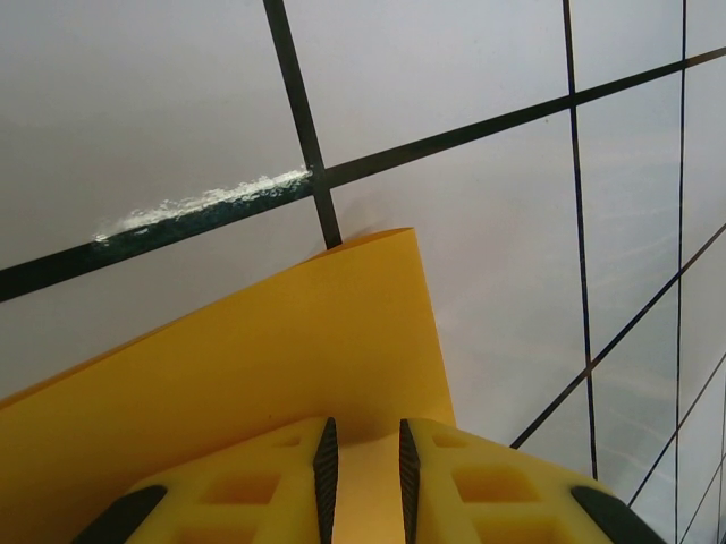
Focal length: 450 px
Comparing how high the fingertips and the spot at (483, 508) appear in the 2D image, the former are higher.
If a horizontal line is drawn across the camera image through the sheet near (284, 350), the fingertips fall below it.
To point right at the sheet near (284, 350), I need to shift 1.6 centimeters to the left and 2.2 centimeters up.
